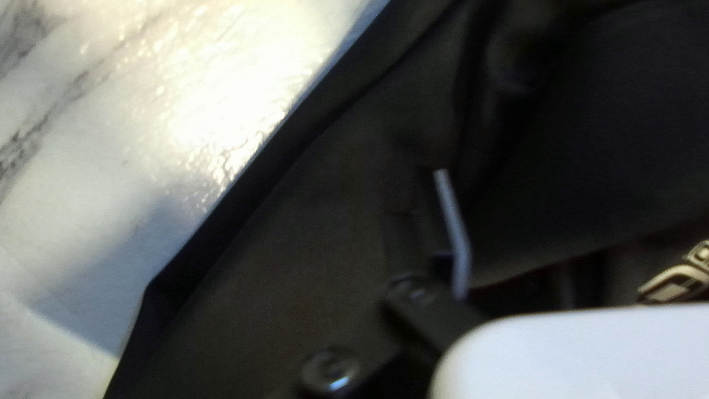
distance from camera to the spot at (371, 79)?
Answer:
17.0cm
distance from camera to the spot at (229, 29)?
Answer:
16.7cm
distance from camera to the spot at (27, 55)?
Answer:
16.7cm
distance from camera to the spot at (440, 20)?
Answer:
16.4cm
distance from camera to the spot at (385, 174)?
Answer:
17.6cm
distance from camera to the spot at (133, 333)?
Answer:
19.7cm
